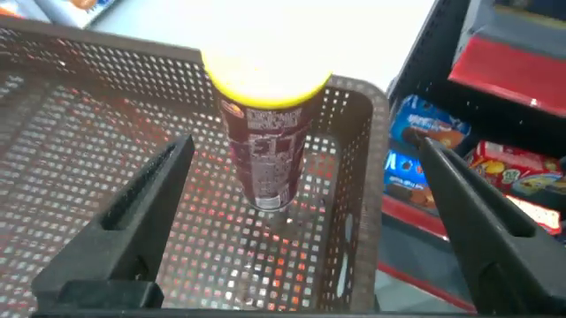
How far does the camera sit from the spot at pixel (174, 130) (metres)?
0.373
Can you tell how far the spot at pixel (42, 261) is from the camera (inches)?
11.9
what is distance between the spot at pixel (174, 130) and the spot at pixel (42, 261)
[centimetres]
20.2
